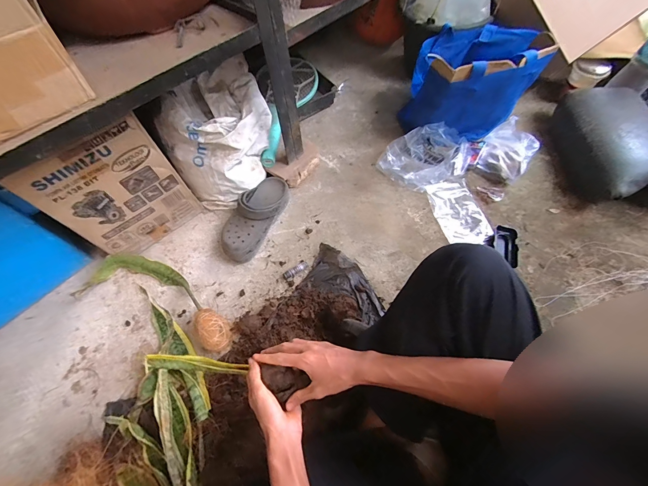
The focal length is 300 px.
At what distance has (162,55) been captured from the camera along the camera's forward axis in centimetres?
50.0

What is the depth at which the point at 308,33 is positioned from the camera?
59.4 cm

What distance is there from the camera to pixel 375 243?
747 mm

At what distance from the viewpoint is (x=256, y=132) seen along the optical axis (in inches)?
28.53

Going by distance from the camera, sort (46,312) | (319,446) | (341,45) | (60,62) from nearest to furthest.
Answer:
1. (60,62)
2. (319,446)
3. (46,312)
4. (341,45)

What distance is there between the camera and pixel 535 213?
0.76 m

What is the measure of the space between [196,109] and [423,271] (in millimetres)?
648

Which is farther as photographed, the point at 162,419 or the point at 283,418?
the point at 162,419

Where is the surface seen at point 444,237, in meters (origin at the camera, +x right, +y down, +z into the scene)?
(0.293, -0.014, 0.739)

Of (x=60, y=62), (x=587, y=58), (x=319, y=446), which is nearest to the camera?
(x=60, y=62)

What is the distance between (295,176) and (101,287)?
54.6 cm

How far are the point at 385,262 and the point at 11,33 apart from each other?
691mm

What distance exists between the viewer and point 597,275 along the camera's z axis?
2.233 ft

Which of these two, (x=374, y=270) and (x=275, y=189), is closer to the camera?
(x=374, y=270)

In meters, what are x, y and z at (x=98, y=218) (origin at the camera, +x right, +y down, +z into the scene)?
(-0.469, -0.051, 0.631)

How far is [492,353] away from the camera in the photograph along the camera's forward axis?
1.321 ft

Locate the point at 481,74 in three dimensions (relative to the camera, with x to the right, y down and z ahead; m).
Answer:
(0.348, -0.371, 0.669)

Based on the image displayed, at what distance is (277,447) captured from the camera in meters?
0.41

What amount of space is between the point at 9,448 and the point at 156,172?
606mm

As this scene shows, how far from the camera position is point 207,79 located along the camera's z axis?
73.1cm

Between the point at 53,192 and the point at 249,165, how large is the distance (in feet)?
1.27

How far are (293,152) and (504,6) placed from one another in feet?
2.53

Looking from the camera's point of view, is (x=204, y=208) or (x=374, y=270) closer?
(x=374, y=270)
